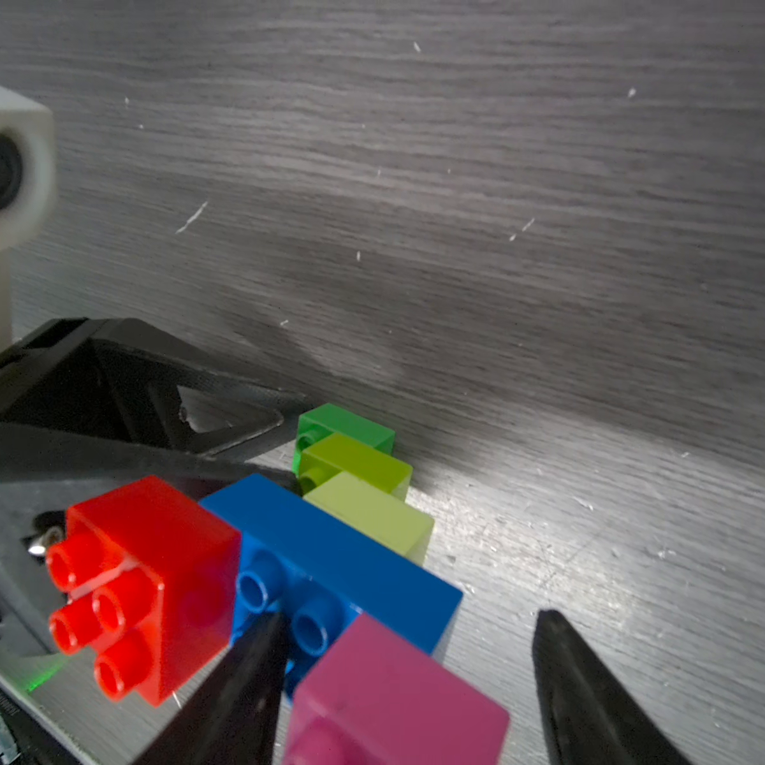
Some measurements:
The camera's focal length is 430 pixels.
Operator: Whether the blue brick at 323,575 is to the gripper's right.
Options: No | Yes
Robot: No
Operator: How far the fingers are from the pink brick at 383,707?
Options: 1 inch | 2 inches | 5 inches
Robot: 1 inch
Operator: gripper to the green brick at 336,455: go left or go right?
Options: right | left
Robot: left
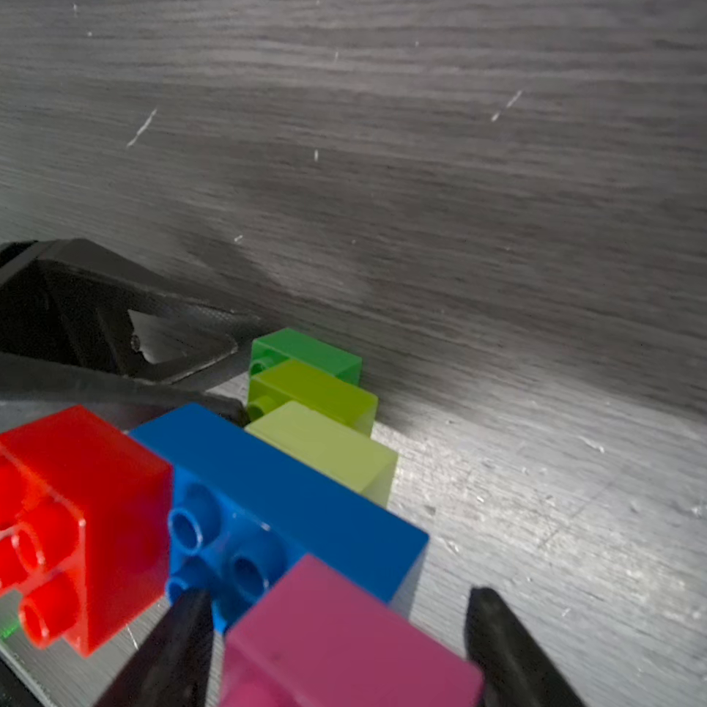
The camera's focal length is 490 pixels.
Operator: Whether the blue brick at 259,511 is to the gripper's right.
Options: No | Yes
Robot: No
